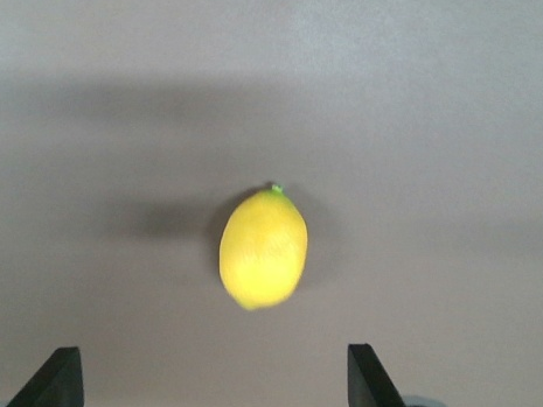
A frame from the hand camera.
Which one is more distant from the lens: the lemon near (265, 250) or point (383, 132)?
point (383, 132)
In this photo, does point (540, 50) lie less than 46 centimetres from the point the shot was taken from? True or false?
true
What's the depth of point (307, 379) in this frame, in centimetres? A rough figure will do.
38 centimetres
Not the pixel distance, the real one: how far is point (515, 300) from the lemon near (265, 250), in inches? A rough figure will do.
8 inches
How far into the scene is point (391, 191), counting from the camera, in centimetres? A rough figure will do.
33 centimetres
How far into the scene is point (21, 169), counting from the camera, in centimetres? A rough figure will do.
33 centimetres
